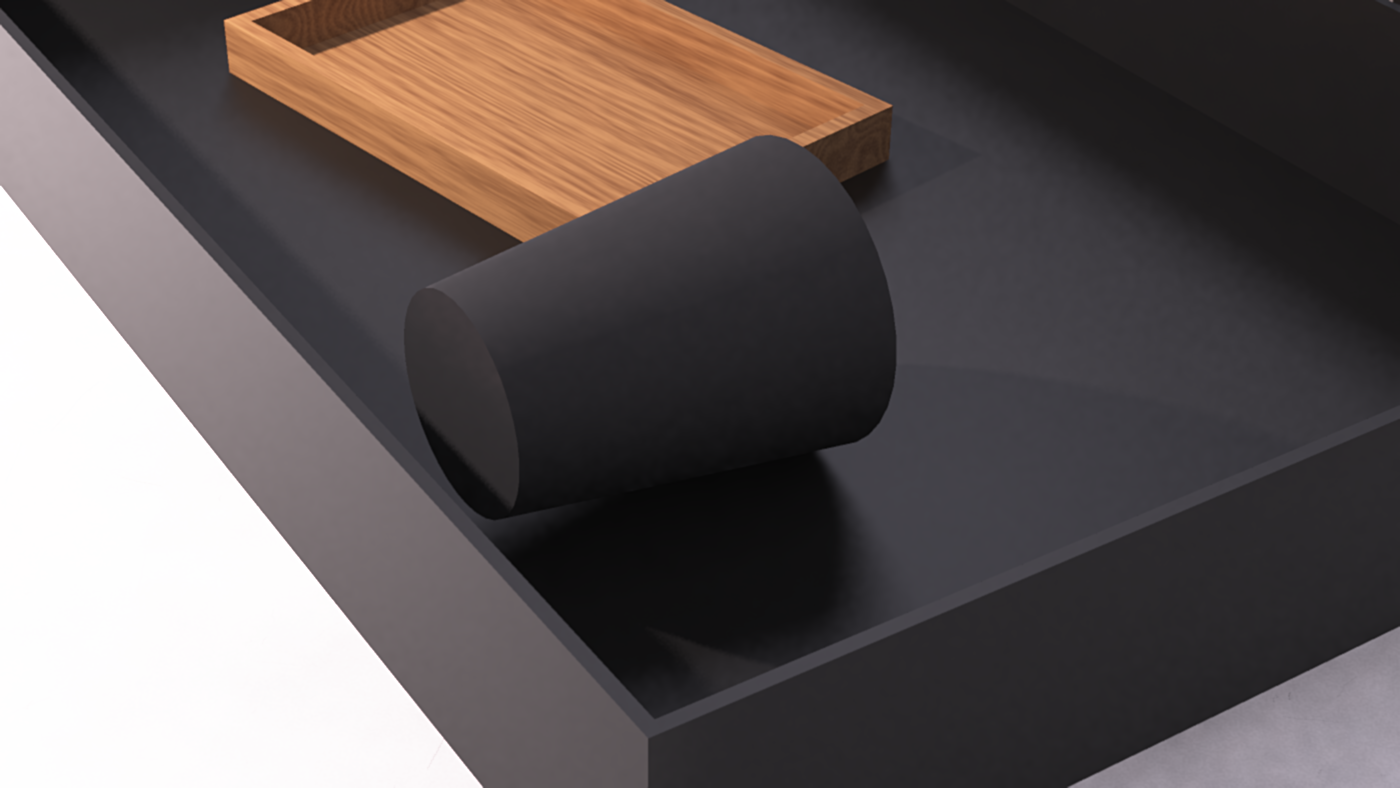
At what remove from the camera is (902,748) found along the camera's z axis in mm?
517

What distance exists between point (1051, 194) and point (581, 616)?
0.279m

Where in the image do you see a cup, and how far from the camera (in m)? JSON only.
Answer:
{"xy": [658, 338], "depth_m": 0.595}

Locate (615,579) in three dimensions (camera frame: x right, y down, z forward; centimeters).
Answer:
(-2.3, 5.0, 62.3)

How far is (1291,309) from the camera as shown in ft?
2.438

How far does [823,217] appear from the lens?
2.026 ft

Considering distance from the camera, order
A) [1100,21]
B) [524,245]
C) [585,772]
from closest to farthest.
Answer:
[585,772]
[524,245]
[1100,21]

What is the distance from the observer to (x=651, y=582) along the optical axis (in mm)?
622

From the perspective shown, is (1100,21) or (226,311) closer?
(226,311)

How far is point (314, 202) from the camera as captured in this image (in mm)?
790

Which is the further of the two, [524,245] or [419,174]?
[419,174]

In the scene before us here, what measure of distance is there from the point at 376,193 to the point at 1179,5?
303 mm

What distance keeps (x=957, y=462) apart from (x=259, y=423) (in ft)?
0.655

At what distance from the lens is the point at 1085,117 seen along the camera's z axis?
0.852 m

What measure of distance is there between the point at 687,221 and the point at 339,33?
12.78 inches

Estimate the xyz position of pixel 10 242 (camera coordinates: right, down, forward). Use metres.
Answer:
(-0.230, -0.051, 0.770)

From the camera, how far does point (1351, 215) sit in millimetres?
795

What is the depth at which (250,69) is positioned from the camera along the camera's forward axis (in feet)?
2.817
